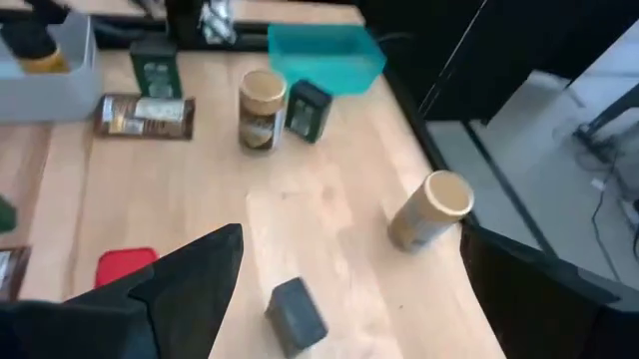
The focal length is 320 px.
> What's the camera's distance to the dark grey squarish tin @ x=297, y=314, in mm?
about 282 mm
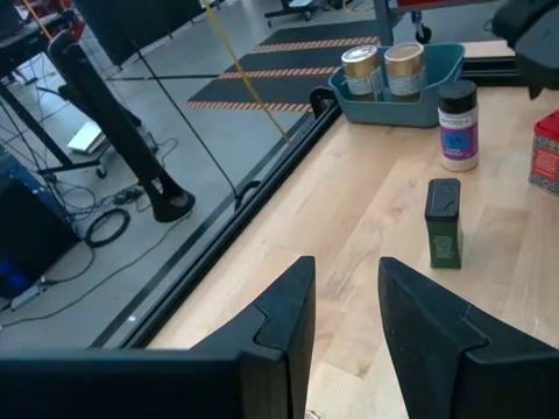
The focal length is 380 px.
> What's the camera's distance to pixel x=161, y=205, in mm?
about 2150 mm
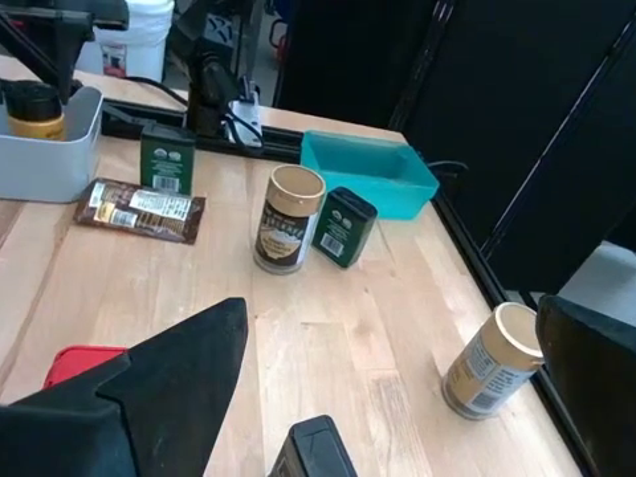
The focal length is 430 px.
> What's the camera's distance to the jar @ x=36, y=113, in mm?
about 431 mm
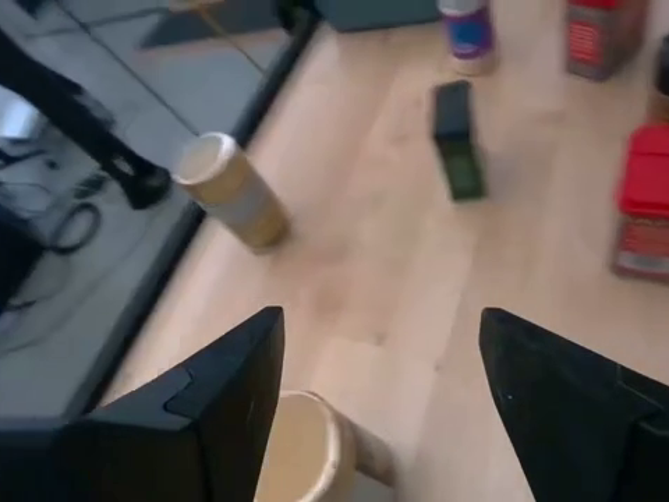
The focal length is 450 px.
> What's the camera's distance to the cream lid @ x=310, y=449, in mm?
about 216 mm
